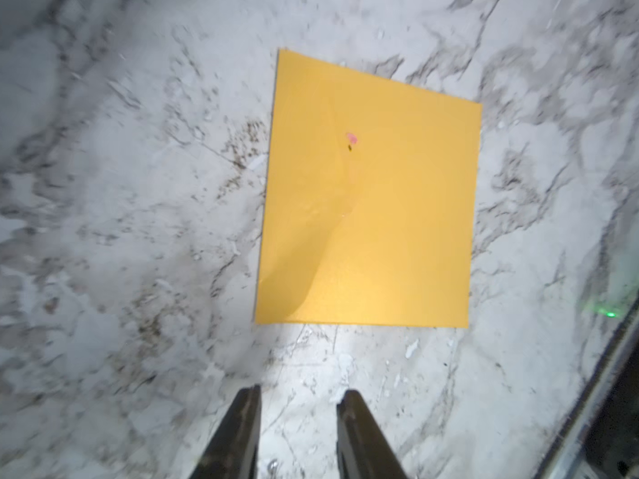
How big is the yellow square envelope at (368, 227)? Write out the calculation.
Physical size ≈ 10.8 cm
Endpoints: (360, 325), (382, 78)
Size in pixels = √((382 - 360)² + (325 - 78)²) = 248 px
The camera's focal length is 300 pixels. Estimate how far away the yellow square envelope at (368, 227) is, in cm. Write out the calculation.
Distance = focal length × physical size / size in pixels = 300 × 10.8 / 248 = 13.1 cm
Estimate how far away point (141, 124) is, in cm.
11.5
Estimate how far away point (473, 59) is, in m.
0.159
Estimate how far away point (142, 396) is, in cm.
11.4
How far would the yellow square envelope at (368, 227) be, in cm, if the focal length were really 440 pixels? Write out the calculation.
Distance = focal length × physical size / size in pixels = 440 × 10.8 / 248 = 19.2 cm
